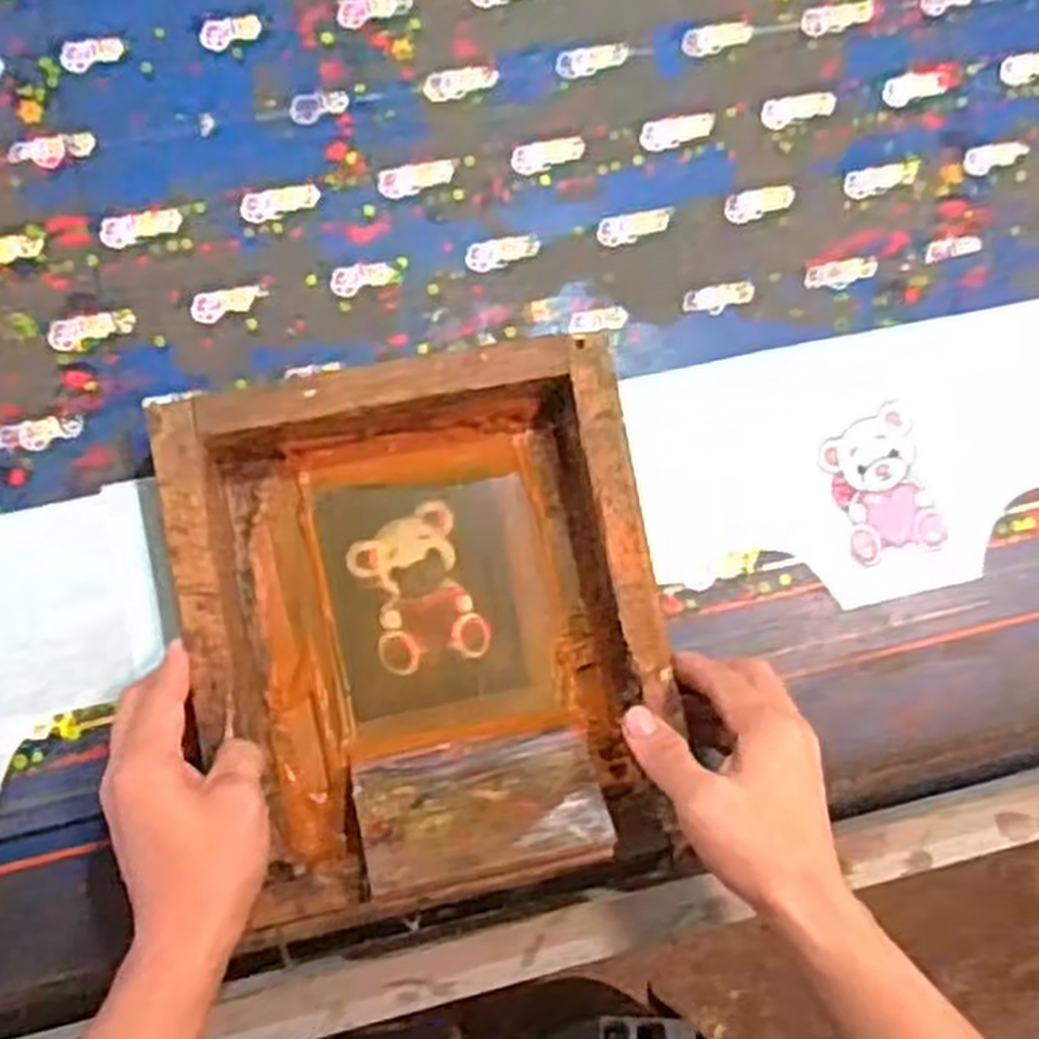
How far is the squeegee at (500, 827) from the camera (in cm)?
51.7
